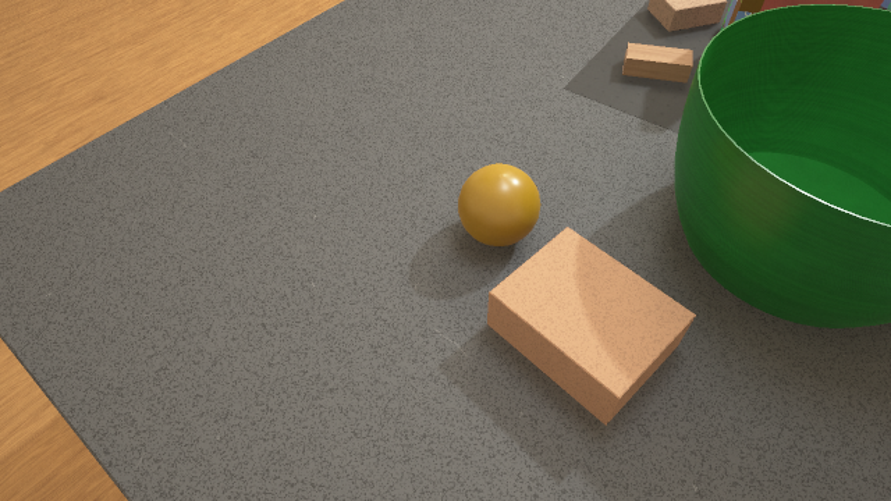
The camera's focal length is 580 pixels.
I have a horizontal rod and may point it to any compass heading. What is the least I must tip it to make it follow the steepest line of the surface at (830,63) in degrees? 85°
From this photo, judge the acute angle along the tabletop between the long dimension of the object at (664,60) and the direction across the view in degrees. 14°
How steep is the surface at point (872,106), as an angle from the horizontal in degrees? 78°
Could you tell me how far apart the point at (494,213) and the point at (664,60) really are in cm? 31 cm
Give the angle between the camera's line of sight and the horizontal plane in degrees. 52°
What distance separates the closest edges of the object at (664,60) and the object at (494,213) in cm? 23 cm
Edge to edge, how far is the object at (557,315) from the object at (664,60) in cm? 27 cm
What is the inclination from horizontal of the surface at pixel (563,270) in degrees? 0°
